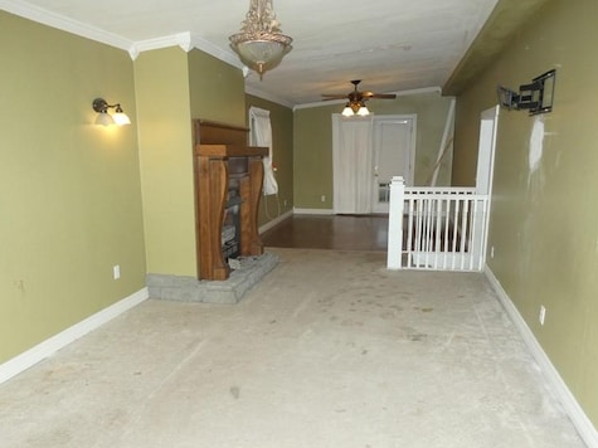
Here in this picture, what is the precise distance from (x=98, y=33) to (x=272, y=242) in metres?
4.05

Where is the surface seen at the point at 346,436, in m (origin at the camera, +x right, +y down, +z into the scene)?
(0.24, 1.07, 2.19)

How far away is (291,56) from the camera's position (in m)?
4.97

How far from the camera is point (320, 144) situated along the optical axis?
9665mm

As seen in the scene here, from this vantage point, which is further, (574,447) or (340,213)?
(340,213)

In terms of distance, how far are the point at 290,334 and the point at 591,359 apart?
2.00m

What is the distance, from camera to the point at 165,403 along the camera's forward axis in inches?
98.1

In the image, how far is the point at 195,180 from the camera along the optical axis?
13.7ft

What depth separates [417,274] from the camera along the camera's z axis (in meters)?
5.10

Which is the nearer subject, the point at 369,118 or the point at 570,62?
the point at 570,62

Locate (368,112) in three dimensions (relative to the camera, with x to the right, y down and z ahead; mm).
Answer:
(1276, -2049, 8441)

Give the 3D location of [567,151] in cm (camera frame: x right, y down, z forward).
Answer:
(161, -43, 274)

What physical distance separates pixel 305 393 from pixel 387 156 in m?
7.53

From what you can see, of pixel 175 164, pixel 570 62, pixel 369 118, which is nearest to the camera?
pixel 570 62

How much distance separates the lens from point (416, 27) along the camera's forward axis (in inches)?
165

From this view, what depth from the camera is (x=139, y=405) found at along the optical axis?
2466mm

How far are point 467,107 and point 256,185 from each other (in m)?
4.13

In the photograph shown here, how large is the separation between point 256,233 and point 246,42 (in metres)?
3.13

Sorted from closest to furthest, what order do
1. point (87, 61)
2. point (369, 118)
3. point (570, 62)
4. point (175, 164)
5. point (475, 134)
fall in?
point (570, 62) < point (87, 61) < point (175, 164) < point (475, 134) < point (369, 118)

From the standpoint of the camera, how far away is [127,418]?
2.35m

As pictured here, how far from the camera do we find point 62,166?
327 cm

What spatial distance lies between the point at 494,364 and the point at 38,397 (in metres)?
2.88

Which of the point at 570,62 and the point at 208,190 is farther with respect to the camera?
the point at 208,190
